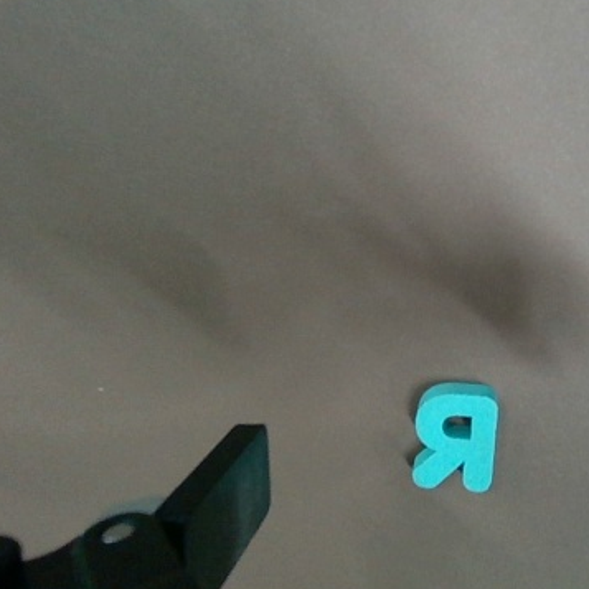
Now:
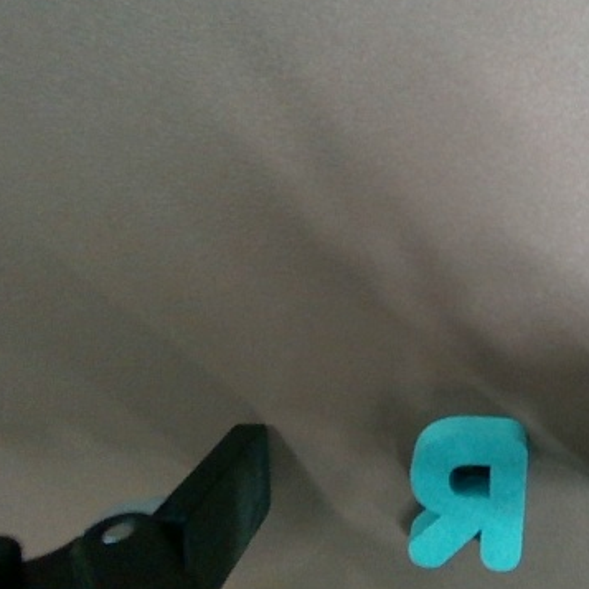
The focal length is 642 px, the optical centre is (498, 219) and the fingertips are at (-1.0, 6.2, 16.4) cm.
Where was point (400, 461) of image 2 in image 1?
[403, 407]
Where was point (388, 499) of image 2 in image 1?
[394, 437]
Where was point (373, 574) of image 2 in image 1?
[385, 493]
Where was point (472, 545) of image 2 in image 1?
[457, 473]
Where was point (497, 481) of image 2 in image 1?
[476, 429]
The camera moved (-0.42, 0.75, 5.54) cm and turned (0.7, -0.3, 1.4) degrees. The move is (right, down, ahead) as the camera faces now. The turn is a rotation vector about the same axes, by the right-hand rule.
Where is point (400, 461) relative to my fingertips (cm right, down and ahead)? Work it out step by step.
Same point in image 1: (403, 407)
Lens distortion: small
Without the rotation = (403, 407) rotated by (-0.7, 0.3, -1.4) degrees = (411, 418)
Shift in y = 418 - 461 = -43 px
Pixels from centre = 418 - 219 = 199 px
Depth = (focal length * move down - pixels from centre * move ahead) / shift = (642 * 0.75 - 199 * 5.54) / (-43) = (481.5 - 1102.46) / (-43) = -620.96 / (-43) = 14.4 cm
Right of the camera = (x - centre x) * depth / focal length = (400 - 498) * 14.4 / 642 = -2.2 cm
Down from the camera = (y - centre y) * depth / focal length = (461 - 219) * 14.4 / 642 = 5.4 cm
Offset = (right, down, depth) - fingertips = (-2.2, 5.4, 14.4) - (-1.0, 6.2, 16.4) = (-1.2, -0.8, -2.0) cm
If I closed now, would that point be between the fingertips? yes
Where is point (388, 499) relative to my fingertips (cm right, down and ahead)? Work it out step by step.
Same point in image 1: (394, 437)
Lens distortion: small
Without the rotation = (394, 437) rotated by (-0.7, 0.3, -1.4) degrees = (402, 448)
Shift in y = 448 - 499 = -51 px
Pixels from centre = 448 - 219 = 229 px
Depth = (focal length * move down - pixels from centre * move ahead) / shift = (642 * 0.75 - 229 * 5.54) / (-51) = (481.5 - 1268.66) / (-51) = -787.16 / (-51) = 15.4 cm
Right of the camera = (x - centre x) * depth / focal length = (388 - 498) * 15.4 / 642 = -2.6 cm
Down from the camera = (y - centre y) * depth / focal length = (499 - 219) * 15.4 / 642 = 6.7 cm
Offset = (right, down, depth) - fingertips = (-2.6, 6.7, 15.4) - (-1.0, 6.2, 16.4) = (-1.6, 0.5, -1.0) cm
If I closed now, would that point be between the fingertips? yes
